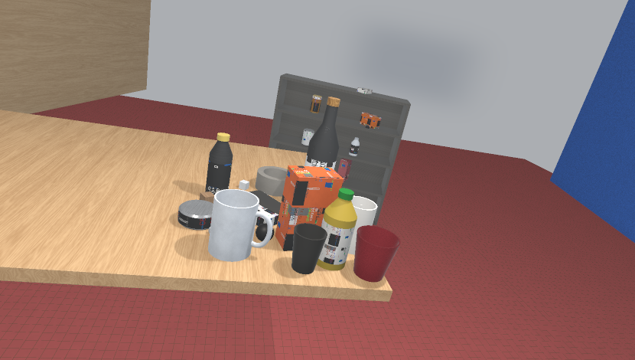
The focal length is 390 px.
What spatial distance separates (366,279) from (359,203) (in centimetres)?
18.8

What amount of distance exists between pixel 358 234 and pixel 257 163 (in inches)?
24.38

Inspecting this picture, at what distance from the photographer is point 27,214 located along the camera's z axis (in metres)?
0.762

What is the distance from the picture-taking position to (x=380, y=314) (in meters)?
1.925

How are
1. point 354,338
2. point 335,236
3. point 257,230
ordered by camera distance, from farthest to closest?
1. point 354,338
2. point 257,230
3. point 335,236

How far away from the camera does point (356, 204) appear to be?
2.969 feet

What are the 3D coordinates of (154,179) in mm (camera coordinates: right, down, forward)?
(-429, -1, 1024)

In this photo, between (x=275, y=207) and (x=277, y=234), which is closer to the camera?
(x=277, y=234)

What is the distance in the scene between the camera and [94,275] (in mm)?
651

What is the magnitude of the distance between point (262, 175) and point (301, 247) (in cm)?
38.9

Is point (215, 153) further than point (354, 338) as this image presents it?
No

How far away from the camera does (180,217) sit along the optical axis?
0.834 m

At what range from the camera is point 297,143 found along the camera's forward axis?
2.781 m

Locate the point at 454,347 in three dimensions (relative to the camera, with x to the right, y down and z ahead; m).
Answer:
(0.628, 0.769, 1.811)

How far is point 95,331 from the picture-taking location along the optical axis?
58.34 inches

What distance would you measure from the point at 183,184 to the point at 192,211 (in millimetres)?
228

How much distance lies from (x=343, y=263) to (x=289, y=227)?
13.1 centimetres

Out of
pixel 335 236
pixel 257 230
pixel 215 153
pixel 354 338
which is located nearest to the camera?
pixel 335 236

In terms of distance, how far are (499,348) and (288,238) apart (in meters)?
1.552

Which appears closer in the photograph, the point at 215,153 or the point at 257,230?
the point at 257,230

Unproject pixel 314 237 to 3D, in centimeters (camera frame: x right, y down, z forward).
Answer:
(-0.7, 11.6, 78.9)

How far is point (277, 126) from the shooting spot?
2.829 m

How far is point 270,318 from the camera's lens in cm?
174.2
